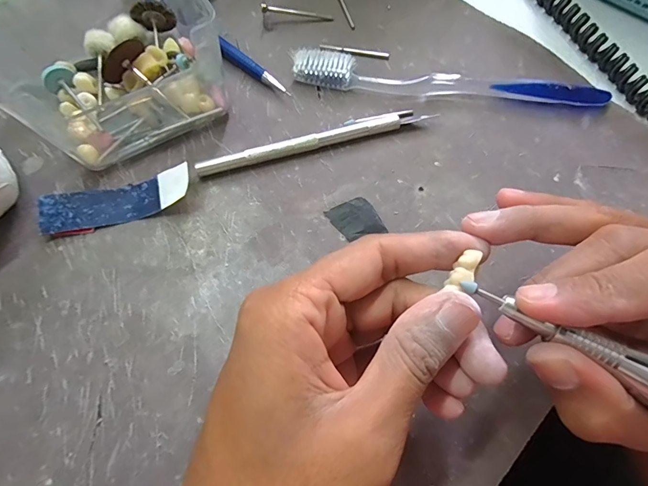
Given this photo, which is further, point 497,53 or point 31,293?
point 497,53

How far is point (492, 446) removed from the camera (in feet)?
0.528

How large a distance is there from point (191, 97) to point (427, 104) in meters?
0.136

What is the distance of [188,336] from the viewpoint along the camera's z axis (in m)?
0.179

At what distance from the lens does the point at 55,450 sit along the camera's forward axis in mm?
163

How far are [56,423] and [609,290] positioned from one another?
214 millimetres

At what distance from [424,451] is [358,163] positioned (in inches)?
5.70

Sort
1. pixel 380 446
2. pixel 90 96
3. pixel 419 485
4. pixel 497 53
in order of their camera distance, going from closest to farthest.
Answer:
1. pixel 380 446
2. pixel 419 485
3. pixel 90 96
4. pixel 497 53

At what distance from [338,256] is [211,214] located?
0.315ft

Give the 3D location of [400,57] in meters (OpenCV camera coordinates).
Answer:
(0.049, -0.119, 0.243)

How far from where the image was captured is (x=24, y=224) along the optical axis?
0.201 m

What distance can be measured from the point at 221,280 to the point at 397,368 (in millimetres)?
105

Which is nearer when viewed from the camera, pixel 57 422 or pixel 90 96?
pixel 57 422

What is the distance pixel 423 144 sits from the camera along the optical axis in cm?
21.8

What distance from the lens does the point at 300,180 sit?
0.210 meters

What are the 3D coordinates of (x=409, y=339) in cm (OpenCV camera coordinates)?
(2.7, 3.0, 11.9)

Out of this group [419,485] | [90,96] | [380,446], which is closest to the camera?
[380,446]

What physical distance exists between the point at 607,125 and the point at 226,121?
0.745ft

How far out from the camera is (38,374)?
0.573 feet

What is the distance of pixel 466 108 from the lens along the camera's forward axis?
22.6 centimetres

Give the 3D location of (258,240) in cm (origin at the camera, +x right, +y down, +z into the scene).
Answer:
(-3.3, -0.1, 19.6)

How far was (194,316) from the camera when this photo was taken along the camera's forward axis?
183 millimetres

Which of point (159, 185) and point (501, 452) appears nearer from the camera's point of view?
point (501, 452)
